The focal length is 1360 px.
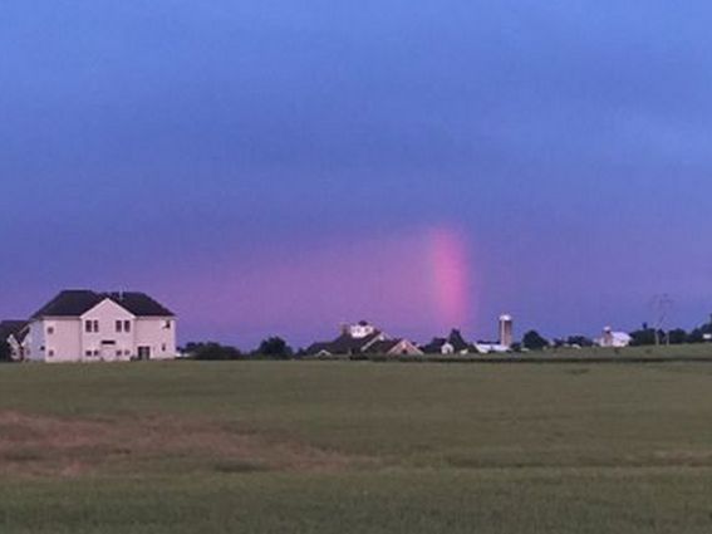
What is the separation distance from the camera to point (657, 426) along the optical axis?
4093 cm

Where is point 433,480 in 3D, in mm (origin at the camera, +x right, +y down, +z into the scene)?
(1242, 3405, 21734)

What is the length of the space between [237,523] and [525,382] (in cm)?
5434

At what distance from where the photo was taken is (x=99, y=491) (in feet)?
63.8

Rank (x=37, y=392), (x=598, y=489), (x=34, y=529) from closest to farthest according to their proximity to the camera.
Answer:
(x=34, y=529)
(x=598, y=489)
(x=37, y=392)

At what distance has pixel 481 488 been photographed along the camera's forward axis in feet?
65.7

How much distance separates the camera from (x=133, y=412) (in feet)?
156

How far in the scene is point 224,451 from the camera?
3352 cm

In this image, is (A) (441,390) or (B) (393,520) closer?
(B) (393,520)

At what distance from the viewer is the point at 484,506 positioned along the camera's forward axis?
17.5 meters

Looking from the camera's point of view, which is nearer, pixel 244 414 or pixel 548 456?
pixel 548 456

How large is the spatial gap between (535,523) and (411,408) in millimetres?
34436

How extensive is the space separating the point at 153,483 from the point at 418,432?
17.4m

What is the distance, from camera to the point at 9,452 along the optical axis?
35.2 metres

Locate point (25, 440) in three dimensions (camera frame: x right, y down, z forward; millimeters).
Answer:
(-9272, 4870, 38726)

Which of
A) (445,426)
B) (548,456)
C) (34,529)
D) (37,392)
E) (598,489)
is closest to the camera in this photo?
(34,529)

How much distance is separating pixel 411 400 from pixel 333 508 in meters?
38.8

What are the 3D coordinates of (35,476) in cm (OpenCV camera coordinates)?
(-615, 403, 2650)

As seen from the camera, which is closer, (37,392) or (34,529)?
(34,529)

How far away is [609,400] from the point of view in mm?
55115

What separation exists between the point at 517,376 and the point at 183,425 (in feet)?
120

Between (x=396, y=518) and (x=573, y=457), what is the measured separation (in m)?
14.4

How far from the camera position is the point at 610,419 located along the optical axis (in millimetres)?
43935
